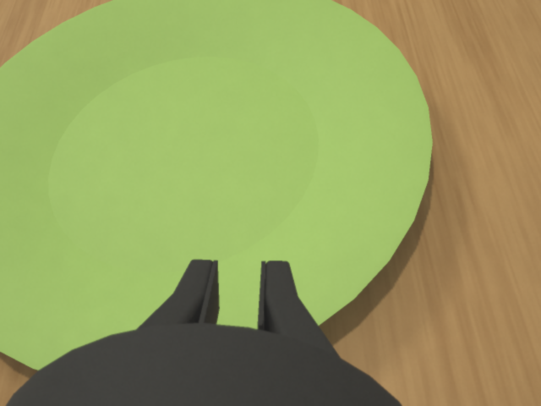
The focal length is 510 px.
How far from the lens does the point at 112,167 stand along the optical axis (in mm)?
264

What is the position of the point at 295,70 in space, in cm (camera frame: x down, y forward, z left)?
(-7.4, 28.5, -1.4)

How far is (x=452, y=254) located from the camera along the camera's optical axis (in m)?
0.220

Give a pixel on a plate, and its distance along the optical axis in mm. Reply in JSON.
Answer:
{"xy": [199, 162], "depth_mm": 259}

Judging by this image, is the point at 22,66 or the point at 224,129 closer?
the point at 224,129

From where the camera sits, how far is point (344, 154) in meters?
0.246

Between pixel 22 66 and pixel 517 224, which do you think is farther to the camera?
pixel 22 66

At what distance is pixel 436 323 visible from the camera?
0.204 meters

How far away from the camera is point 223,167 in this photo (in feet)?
0.838

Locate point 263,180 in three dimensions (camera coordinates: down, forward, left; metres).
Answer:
(-0.011, 0.248, 0.004)

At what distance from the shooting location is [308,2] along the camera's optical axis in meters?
0.298

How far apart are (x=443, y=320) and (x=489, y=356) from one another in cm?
2.1

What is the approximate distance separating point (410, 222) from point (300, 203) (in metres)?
0.053

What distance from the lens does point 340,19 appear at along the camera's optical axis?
28.7 cm

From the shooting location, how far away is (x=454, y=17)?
30.5 cm

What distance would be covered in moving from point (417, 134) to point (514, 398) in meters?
0.116

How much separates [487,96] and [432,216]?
0.271 feet
